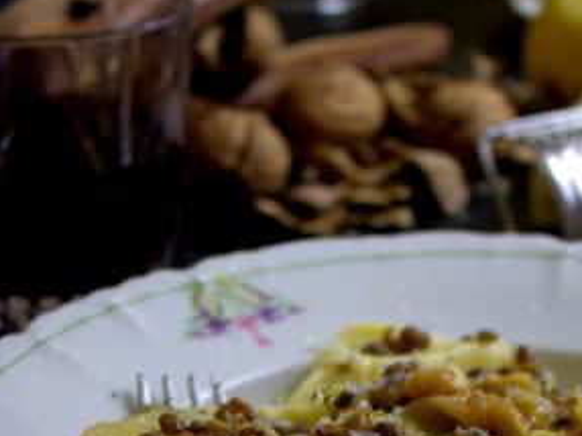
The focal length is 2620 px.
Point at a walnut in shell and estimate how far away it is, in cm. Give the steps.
Pixel: (334, 104)
Endpoints: (281, 102), (385, 106)
Apparent size = √((385 - 281)² + (106 - 102)²) = 104 px
Actual size ≈ 4.3 cm
Depth = focal length × actual size / apparent size = 2620 × 4.3 / 104 = 108.3 cm
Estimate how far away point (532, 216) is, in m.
1.07
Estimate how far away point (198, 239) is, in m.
1.05
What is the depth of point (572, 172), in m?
1.03
